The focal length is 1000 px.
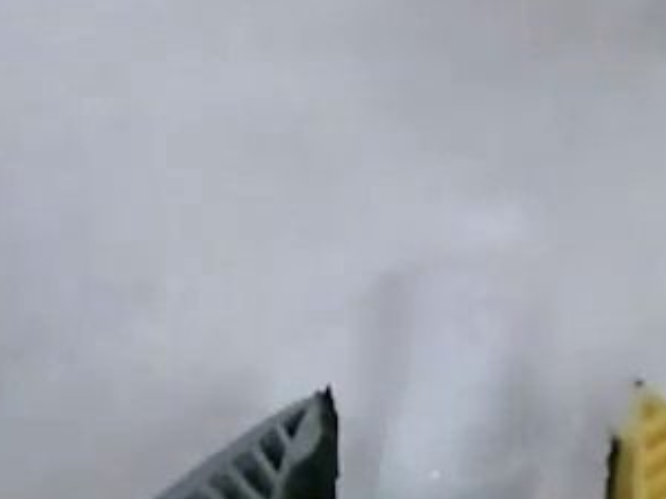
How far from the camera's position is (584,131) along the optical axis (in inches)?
5.65

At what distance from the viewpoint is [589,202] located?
14.7 centimetres

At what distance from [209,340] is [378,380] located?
2.8cm

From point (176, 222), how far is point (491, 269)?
4.9 cm

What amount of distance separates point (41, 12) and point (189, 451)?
0.073 meters

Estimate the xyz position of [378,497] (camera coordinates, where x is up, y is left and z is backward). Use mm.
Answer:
(-42, -8, -167)

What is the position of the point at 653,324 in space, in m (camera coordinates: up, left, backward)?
(-0.012, -0.050, -0.151)

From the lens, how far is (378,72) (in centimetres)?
14.5

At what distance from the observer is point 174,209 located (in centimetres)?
15.5

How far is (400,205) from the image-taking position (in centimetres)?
15.0

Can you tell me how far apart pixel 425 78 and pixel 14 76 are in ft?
0.197

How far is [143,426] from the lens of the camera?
0.553 ft

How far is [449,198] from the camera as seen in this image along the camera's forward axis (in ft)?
0.490

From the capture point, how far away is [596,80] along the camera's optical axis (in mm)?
141

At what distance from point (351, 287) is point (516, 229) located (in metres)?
0.027

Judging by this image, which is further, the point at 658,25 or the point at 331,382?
the point at 331,382

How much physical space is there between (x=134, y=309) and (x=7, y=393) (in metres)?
0.027

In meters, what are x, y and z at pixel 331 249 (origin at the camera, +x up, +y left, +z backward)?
(0.000, 0.000, -0.154)

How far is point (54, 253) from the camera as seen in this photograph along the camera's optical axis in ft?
0.525
